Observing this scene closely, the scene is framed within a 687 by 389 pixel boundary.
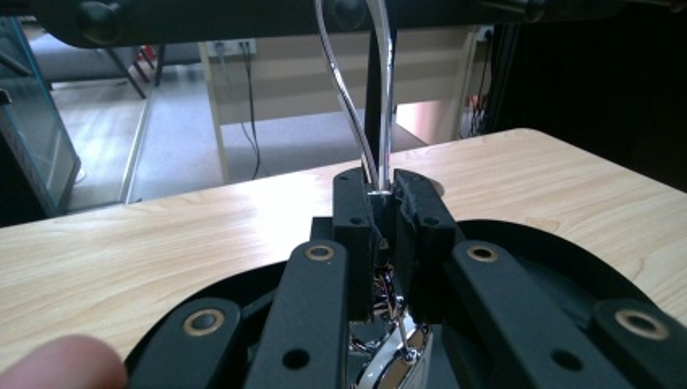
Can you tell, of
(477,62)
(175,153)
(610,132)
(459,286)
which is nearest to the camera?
(459,286)

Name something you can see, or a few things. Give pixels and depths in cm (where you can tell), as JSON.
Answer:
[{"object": "rack", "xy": [243, 17]}, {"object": "shiny fob", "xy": [389, 365]}, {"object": "keyring", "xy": [381, 122]}, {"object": "black oval tray", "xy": [559, 268], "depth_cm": 25.2}]

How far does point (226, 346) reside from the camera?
5.5cm

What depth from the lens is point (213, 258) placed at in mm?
276

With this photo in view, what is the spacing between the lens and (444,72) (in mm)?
1616

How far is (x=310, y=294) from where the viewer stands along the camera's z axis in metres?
0.062

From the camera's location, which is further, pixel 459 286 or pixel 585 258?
pixel 585 258

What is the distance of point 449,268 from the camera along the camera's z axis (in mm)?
78

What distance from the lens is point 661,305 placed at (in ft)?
0.789

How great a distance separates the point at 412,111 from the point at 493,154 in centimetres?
173.3

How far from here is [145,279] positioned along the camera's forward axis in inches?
10.06

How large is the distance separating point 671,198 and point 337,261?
0.442 meters

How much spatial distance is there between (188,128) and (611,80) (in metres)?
2.112

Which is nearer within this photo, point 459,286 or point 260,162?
point 459,286

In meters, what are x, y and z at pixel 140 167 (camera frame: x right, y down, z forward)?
(-1.024, -0.136, 1.760)

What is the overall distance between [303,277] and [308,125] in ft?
7.075

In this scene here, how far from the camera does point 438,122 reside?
6.210ft

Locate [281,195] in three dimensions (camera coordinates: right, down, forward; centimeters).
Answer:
(-6.3, 0.1, 35.5)
